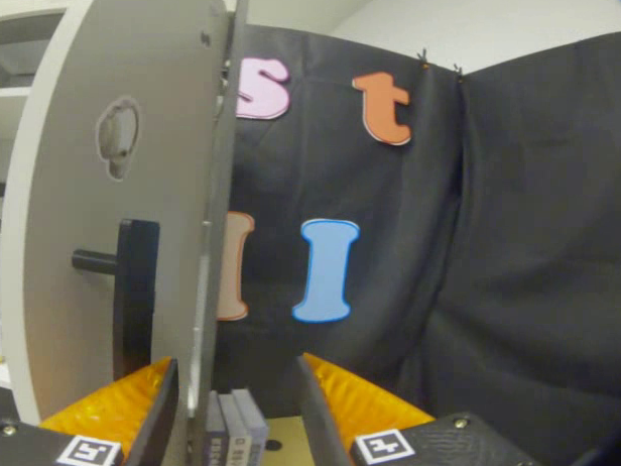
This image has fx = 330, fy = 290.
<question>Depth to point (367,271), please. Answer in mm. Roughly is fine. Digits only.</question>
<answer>953</answer>
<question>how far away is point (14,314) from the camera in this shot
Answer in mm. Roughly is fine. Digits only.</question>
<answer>77</answer>
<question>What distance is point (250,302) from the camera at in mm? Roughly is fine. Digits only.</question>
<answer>848</answer>
